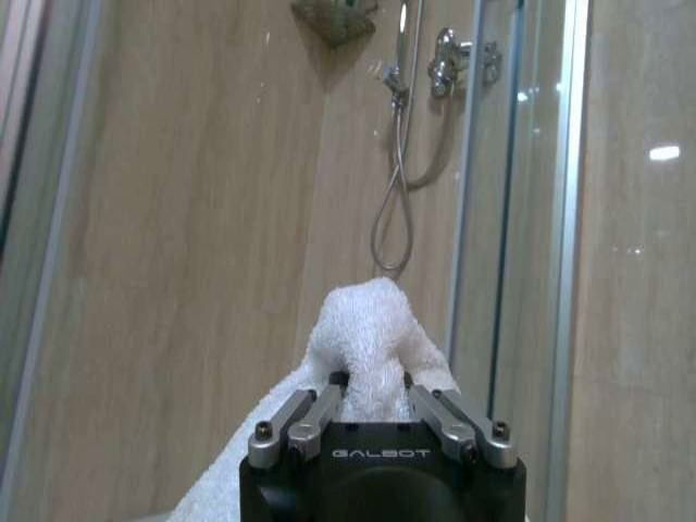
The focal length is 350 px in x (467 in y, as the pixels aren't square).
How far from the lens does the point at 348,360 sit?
0.702 ft

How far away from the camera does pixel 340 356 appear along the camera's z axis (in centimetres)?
21.8

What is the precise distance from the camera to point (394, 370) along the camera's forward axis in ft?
0.69

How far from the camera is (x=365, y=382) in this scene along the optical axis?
203 mm

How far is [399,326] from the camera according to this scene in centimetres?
22.6

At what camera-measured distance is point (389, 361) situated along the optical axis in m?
0.21

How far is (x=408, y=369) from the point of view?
0.22 meters
